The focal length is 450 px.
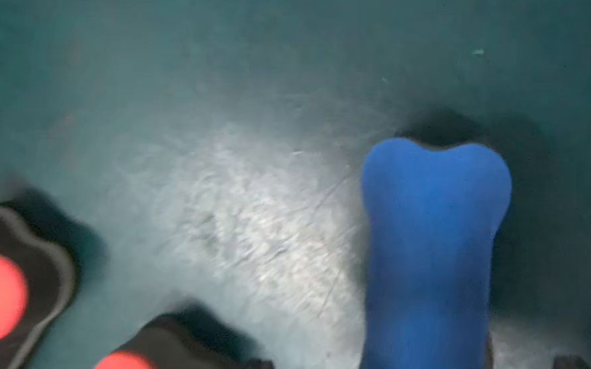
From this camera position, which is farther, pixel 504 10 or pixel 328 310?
pixel 328 310

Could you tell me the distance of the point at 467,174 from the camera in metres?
0.10

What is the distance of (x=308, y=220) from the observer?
13.9 centimetres

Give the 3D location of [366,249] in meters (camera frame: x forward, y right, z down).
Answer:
(0.134, 0.022, 0.018)

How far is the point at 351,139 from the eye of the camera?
0.13 m

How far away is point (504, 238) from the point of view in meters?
0.12

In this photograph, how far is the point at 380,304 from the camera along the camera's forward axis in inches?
4.47

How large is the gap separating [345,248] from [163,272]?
0.06 metres

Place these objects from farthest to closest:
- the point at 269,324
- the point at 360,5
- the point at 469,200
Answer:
1. the point at 269,324
2. the point at 360,5
3. the point at 469,200

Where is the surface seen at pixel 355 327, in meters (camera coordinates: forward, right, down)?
(0.139, 0.019, 0.040)

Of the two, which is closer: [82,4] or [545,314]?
[545,314]

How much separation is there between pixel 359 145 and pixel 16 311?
0.345ft

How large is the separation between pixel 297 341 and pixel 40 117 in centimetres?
10.4

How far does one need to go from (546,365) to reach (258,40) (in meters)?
0.12

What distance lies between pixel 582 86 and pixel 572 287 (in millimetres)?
53

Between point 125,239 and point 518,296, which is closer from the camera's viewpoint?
point 518,296

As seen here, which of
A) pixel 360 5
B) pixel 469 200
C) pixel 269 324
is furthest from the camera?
pixel 269 324

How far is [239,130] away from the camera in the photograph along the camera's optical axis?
5.57 inches

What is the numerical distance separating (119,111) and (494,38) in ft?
0.38

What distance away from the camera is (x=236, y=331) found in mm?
151

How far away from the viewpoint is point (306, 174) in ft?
0.45

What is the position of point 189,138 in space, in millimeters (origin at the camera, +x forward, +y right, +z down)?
(147, -30, -14)

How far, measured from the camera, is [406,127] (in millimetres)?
126
